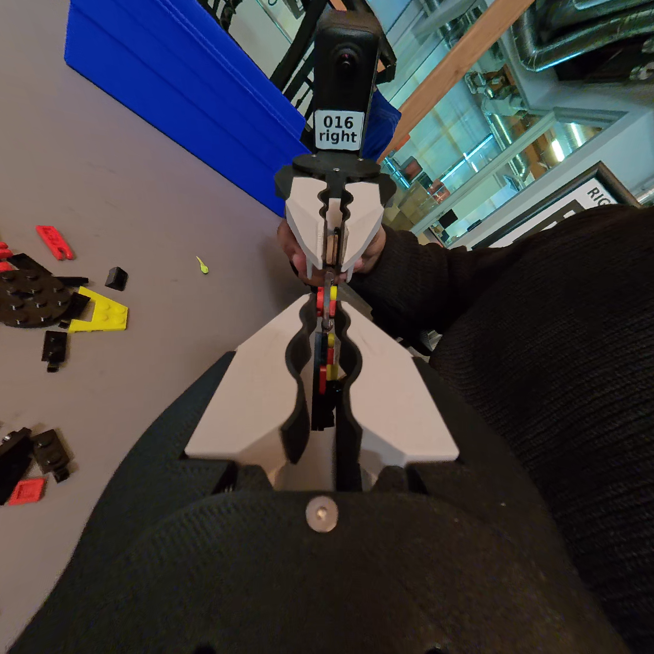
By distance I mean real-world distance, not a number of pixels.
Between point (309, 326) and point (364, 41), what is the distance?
0.651 ft

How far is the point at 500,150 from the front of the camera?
4.451 metres

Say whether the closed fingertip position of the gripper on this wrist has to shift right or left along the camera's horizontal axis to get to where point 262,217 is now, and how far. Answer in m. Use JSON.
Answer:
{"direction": "left", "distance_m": 0.091}

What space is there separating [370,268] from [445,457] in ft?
0.988

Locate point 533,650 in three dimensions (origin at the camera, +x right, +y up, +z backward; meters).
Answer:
(0.028, -0.043, -0.037)

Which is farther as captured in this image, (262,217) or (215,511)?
(262,217)

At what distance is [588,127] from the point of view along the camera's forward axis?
9.670 ft

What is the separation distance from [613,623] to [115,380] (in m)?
0.268

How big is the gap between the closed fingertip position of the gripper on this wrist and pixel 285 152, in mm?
296

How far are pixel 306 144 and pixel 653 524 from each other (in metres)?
2.383

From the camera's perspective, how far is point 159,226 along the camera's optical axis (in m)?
0.235

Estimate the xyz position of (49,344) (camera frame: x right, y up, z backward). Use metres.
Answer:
(-0.135, -0.009, -0.134)

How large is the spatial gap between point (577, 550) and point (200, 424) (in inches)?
7.91

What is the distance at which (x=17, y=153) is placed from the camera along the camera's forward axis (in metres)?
0.181

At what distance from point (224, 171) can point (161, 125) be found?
0.254ft

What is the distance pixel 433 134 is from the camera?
4839mm

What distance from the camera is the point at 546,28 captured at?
2.704 meters

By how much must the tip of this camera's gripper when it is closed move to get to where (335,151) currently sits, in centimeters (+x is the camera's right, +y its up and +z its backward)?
(0.8, 14.1, -9.1)

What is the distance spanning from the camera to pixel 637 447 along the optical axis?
0.474 ft

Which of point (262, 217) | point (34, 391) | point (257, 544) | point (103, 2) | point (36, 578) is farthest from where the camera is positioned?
point (262, 217)

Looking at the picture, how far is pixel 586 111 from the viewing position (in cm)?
259.0

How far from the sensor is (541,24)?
8.991ft

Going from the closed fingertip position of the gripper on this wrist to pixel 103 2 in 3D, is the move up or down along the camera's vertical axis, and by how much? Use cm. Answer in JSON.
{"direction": "up", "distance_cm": 26.6}

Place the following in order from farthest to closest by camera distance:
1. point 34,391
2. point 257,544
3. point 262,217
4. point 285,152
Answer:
point 262,217 > point 285,152 > point 34,391 > point 257,544

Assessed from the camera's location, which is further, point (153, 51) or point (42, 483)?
point (153, 51)

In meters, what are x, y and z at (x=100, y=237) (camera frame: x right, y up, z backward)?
(-0.157, 0.062, -0.190)

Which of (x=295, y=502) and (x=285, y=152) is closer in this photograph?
(x=295, y=502)
